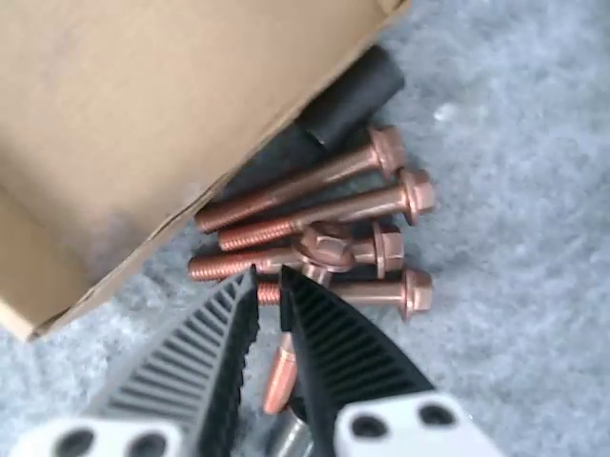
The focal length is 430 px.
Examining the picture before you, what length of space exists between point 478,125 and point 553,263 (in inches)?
2.22

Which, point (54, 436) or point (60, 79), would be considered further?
point (60, 79)

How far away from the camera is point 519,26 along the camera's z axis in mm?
151

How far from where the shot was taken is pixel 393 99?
0.509 feet

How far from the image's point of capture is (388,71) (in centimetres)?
15.0

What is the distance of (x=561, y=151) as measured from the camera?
153mm

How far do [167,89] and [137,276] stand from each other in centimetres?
7.4

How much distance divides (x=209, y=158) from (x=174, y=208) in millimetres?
23

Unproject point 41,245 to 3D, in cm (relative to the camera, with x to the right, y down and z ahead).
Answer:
(-9.5, 0.5, 15.7)

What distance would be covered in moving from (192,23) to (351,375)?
135 millimetres

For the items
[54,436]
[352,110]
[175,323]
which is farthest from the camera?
[352,110]

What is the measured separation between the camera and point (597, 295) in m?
0.155

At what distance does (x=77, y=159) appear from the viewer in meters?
0.164

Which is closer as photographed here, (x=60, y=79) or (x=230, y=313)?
(x=230, y=313)

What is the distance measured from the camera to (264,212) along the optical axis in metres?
0.162

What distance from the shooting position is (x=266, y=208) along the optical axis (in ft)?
0.523

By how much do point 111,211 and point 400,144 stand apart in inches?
4.31

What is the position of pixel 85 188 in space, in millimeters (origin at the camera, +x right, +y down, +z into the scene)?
(-83, -16, 164)

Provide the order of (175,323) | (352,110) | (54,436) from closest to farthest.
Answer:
1. (54,436)
2. (175,323)
3. (352,110)

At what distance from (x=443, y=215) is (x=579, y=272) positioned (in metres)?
0.052

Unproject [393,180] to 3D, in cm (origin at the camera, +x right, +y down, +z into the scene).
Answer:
(3.2, -1.8, 15.5)

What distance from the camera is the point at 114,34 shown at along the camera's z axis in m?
0.161
